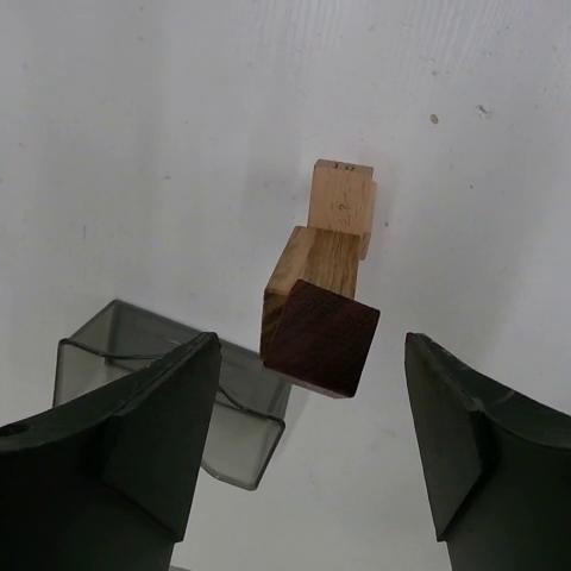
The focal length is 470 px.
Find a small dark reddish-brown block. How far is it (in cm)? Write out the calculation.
Position in the image: (325, 332)
Endpoints: (305, 387), (340, 295)
Span in the image = √((340 - 305)² + (387 - 295)²) = 98 px
True span ≈ 3.0 cm
Depth = focal length · true span / span in the image = 470 · 3.0 / 98 = 14.4 cm
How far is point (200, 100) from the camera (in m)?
0.279
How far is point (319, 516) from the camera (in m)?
0.456
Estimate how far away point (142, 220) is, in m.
0.323
